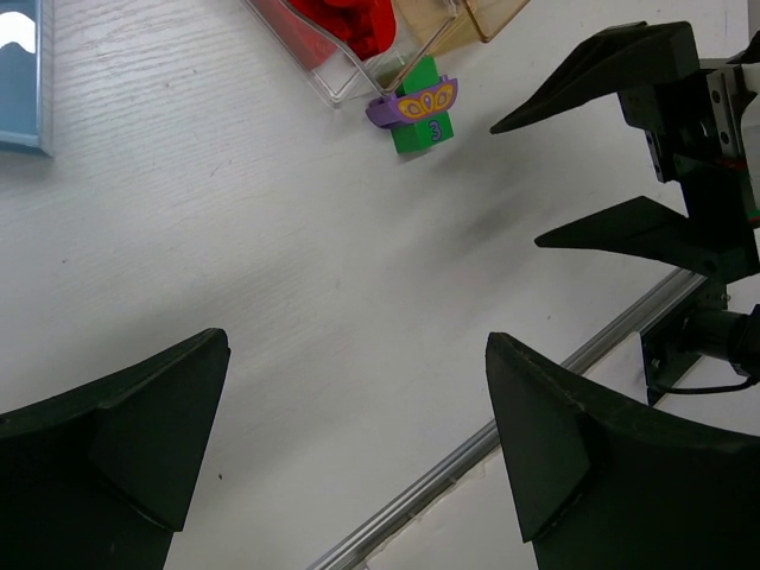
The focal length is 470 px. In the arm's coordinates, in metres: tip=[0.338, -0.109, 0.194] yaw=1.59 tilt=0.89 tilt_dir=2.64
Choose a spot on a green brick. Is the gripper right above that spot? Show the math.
Green brick: at (416, 137)
Spot straight below the gripper: (219, 280)
Error right in the picture ≈ 0.133 m
Error up in the picture ≈ 0.097 m
Picture right, in the arm's axes = (cos(yaw), sin(yaw)) = (cos(1.59), sin(1.59)) = (-0.019, 1.000)
Picture up, in the arm's axes = (-sin(yaw), cos(yaw)) = (-1.000, -0.019)
Move = error right × picture right + error up × picture up = 0.133 × (-0.019, 1.000) + 0.097 × (-1.000, -0.019) = (-0.100, 0.131) m
Goal = tip + move = (0.338, -0.109) + (-0.100, 0.131) = (0.238, 0.022) m
Distance to move = √((-0.100)² + 0.131²) = 0.165 m
Lined up (within 0.02 m)? 0.165 ≥ 0.02, so no
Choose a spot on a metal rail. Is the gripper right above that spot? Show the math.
Metal rail: at (349, 552)
Spot straight below the gripper: (219, 280)
Error right in the picture ≈ 0.098 m
Error up in the picture ≈ -0.241 m
Picture right, in the arm's axes = (cos(yaw), sin(yaw)) = (cos(1.59), sin(1.59)) = (-0.019, 1.000)
Picture up, in the arm's axes = (-sin(yaw), cos(yaw)) = (-1.000, -0.019)
Move = error right × picture right + error up × picture up = 0.098 × (-0.019, 1.000) + (-0.241) × (-1.000, -0.019) = (0.239, 0.103) m
Goal = tip + move = (0.338, -0.109) + (0.239, 0.103) = (0.577, -0.006) m
Distance to move = √(0.239² + 0.103²) = 0.260 m
Lined up (within 0.02 m)? 0.260 ≥ 0.02, so no
